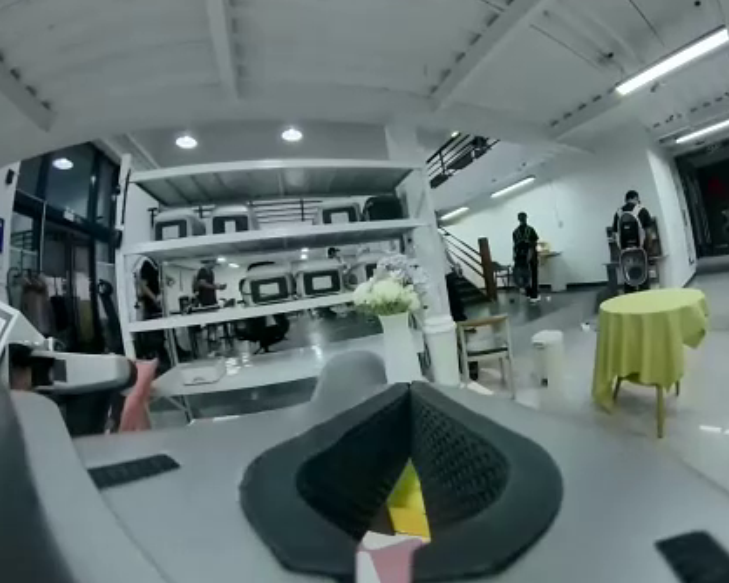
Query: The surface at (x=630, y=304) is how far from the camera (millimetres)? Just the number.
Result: 1020
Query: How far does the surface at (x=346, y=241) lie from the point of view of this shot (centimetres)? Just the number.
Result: 209.8
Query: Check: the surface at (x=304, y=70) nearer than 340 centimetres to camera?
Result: yep
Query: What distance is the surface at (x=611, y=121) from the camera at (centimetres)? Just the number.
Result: 239.4
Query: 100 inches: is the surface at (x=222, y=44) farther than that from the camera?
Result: nope
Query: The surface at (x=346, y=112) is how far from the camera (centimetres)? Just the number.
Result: 220.0
